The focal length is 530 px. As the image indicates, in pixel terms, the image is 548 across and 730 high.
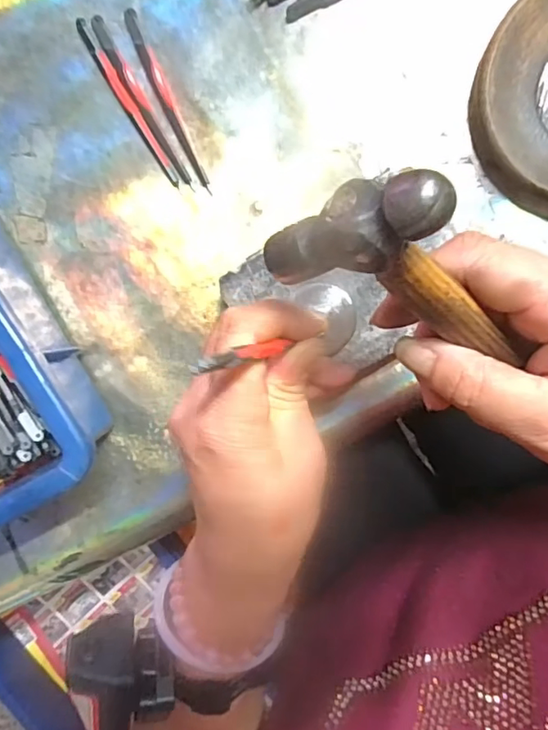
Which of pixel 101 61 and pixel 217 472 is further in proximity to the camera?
pixel 101 61

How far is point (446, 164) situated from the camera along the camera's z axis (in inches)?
11.42

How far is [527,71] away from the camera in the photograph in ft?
0.894

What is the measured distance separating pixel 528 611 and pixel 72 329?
0.954 ft

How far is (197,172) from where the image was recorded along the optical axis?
0.310 meters

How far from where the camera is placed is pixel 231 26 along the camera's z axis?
11.65 inches

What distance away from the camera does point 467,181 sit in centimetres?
29.0

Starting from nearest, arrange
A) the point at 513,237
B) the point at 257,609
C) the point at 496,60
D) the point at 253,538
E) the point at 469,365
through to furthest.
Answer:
the point at 469,365 < the point at 253,538 < the point at 257,609 < the point at 496,60 < the point at 513,237

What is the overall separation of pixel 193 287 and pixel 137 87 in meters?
0.117

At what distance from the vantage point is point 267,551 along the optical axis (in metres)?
0.218

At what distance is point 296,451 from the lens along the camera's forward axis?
21.8cm

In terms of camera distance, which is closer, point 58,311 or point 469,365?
point 469,365

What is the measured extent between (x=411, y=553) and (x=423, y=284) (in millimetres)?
237

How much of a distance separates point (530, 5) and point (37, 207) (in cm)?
28.8

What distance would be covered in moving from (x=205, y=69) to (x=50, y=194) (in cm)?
11.7

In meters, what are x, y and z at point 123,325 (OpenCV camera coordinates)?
(-0.092, -0.024, 0.330)

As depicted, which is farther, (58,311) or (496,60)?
(58,311)

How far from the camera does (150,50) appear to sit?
302mm

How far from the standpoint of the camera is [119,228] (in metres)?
0.320

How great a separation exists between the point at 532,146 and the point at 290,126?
0.423 ft

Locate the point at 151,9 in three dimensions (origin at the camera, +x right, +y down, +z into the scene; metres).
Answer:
(-0.068, -0.199, 0.299)

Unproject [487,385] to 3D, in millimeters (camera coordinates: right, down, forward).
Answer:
(73, 7, 180)

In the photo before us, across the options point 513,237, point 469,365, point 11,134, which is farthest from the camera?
point 11,134
